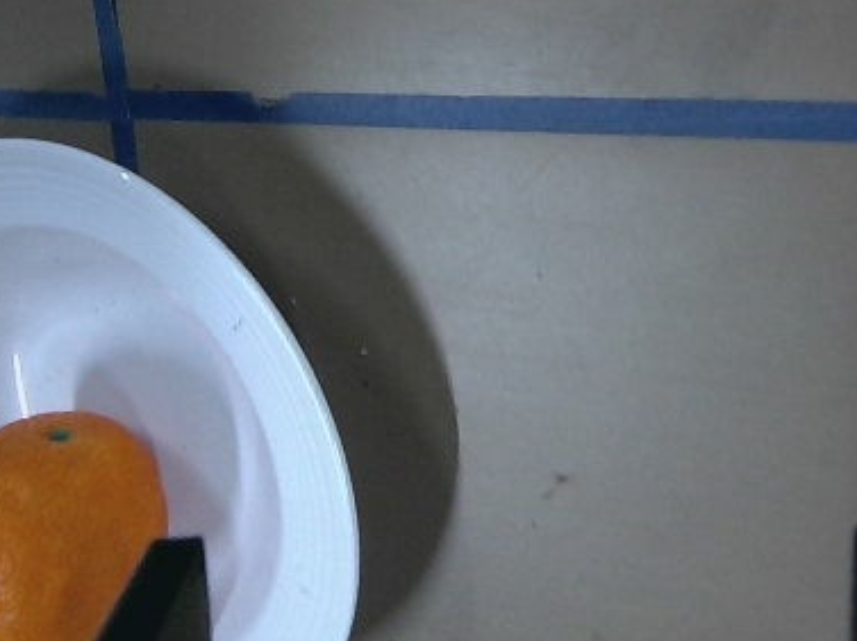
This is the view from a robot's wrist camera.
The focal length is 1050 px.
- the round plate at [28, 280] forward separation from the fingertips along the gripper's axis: 20.8 centimetres
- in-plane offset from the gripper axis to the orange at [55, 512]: left: 13.4 centimetres, down: 6.2 centimetres
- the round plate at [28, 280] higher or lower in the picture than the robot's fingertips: higher
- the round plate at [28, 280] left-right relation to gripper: left
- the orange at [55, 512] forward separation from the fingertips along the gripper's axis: 16.2 centimetres
